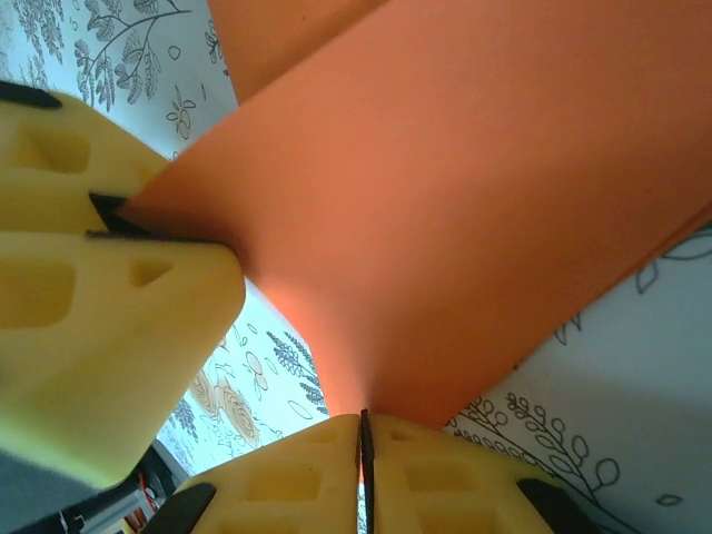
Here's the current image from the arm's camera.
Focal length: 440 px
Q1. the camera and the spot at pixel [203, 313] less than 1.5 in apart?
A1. No

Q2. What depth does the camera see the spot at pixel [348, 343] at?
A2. 3.2 in

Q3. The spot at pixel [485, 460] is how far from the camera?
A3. 2.7 in

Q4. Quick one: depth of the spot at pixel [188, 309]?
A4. 2.5 in

